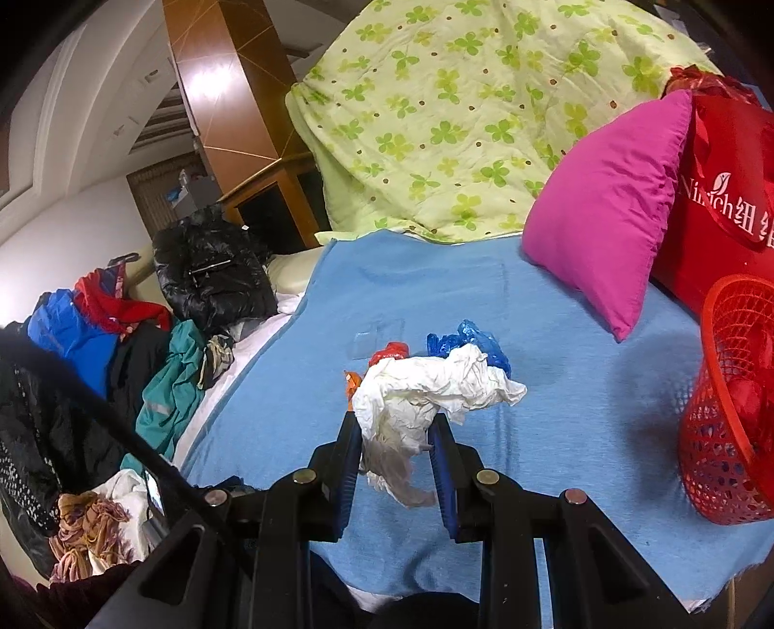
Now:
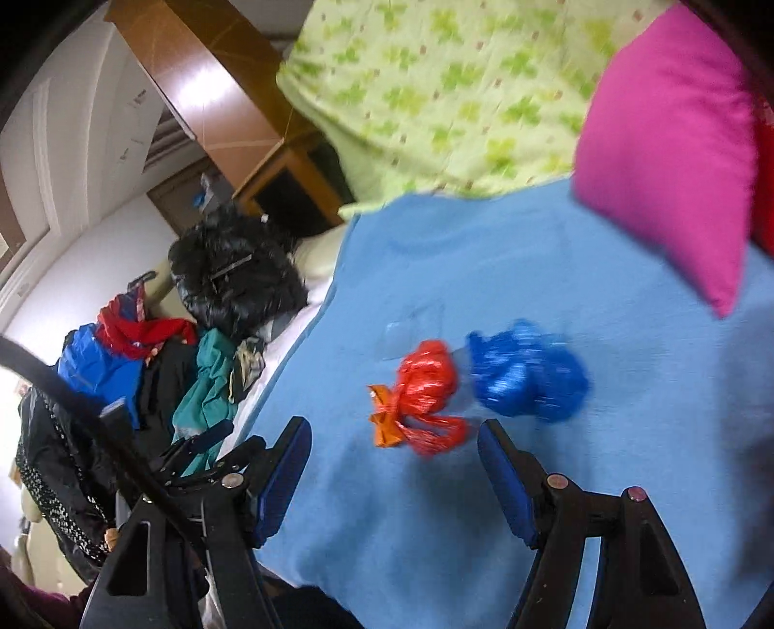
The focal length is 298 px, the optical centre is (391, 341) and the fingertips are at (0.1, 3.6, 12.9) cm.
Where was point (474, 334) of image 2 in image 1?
[431, 335]
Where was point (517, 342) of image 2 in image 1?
[462, 338]
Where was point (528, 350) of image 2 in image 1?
[470, 344]
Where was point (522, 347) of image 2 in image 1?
[465, 342]
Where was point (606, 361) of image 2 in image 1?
[526, 364]
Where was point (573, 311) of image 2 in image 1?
[503, 332]
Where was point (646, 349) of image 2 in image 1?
[557, 358]
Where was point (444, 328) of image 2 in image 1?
[403, 339]
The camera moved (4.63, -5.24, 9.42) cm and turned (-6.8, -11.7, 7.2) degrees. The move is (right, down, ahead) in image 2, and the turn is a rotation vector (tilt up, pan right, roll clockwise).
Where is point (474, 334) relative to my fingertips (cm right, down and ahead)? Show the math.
Same point in image 1: (431, 335)
Lens distortion: small
Corrected for the turn = (431, 335) rotated by (6.8, 11.7, -7.2) degrees = (493, 289)
Parallax in y = 289 - 334 = -45 px
Pixels from centre = 289 - 341 = -52 px
Depth = (focal length × move down - pixels from centre × move ahead) / parallax = (298 × (-5.24) - (-52) × 9.42) / (-45) = (-1561.52 - (-489.84)) / (-45) = -1071.68 / (-45) = 23.8 cm
Right of the camera ≈ 6.8 cm
Down from the camera ≈ -0.6 cm
Offset = (right, down, depth) - fingertips = (6.8, -0.6, 23.8) - (0.1, 3.6, 12.9) = (6.7, -4.2, 10.9) cm
Between the fingers? no
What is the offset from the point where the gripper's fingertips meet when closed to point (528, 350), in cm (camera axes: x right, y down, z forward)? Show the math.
Same point in image 1: (470, 344)
Lens distortion: small
Corrected for the turn = (470, 344) rotated by (6.8, 11.7, -7.2) degrees = (538, 292)
Parallax in y = 292 - 350 = -58 px
Pixels from centre = 292 - 341 = -49 px
Depth = (focal length × move down - pixels from centre × move ahead) / parallax = (298 × (-5.24) - (-49) × 9.42) / (-58) = (-1561.52 - (-461.58)) / (-58) = -1099.94 / (-58) = 19.0 cm
Right of the camera ≈ 9.5 cm
Down from the camera ≈ 0.6 cm
Offset = (right, down, depth) - fingertips = (9.5, 0.6, 19.0) - (0.1, 3.6, 12.9) = (9.4, -3.0, 6.1) cm
Between the fingers? no
